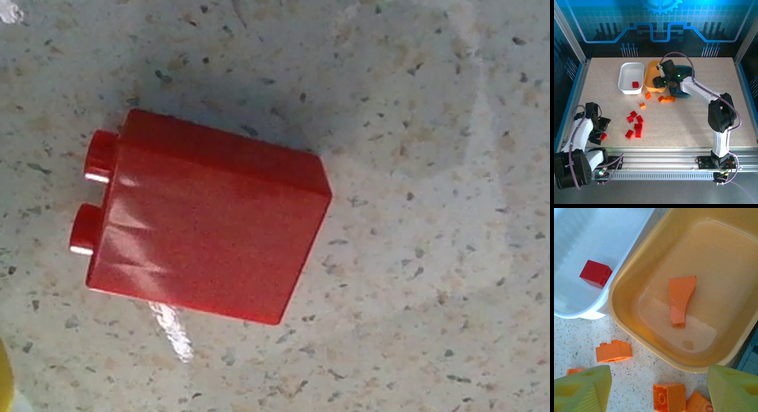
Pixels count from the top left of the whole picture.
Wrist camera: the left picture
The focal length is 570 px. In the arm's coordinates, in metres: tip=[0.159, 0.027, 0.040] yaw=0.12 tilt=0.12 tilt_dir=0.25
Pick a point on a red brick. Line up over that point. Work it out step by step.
Red brick: at (208, 218)
Where the gripper would land: (276, 300)
Gap right in the image ≈ -0.012 m
Gap up in the image ≈ 0.019 m
Image right, in the arm's axes = (cos(yaw), sin(yaw)) = (cos(0.12), sin(0.12)) = (0.993, 0.120)
Image up, in the arm's axes = (-sin(yaw), cos(yaw)) = (-0.120, 0.993)
Move = gap right * image right + gap up * image up = -0.012 * (0.993, 0.120) + 0.019 * (-0.120, 0.993) = (-0.014, 0.017) m
Target = tip + move = (0.159, 0.027) + (-0.014, 0.017) = (0.145, 0.044) m
Length of the move = sqrt((-0.014)^2 + 0.017^2) = 0.022 m
Lined up before moving (within 0.02 m)? 0.022 >= 0.02, so no
